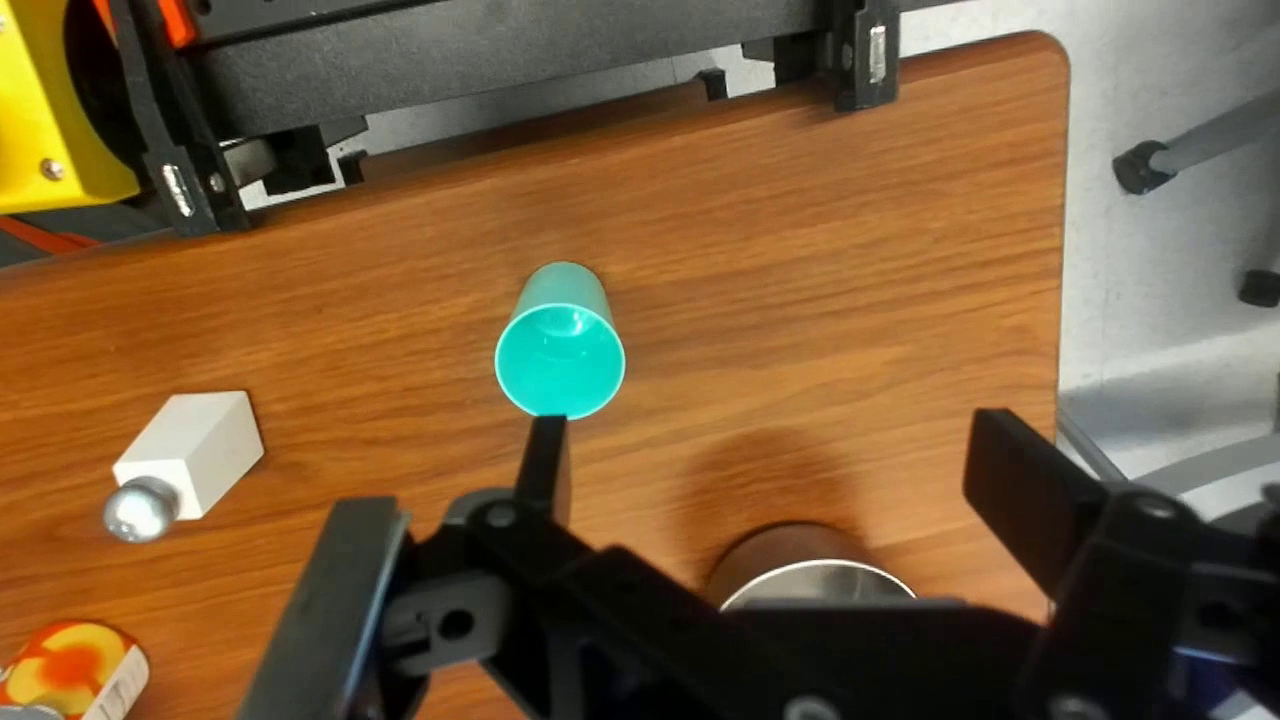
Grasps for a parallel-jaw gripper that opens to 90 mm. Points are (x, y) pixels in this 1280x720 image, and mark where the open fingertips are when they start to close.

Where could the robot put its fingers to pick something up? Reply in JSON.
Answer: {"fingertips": [[109, 431], [233, 518]]}

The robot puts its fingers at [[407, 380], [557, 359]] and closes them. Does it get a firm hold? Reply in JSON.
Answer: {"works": false, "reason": "finger_hits_object"}

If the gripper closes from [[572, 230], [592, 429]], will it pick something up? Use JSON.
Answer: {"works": true}

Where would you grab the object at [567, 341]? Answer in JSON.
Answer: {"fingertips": [[500, 265], [612, 412]]}

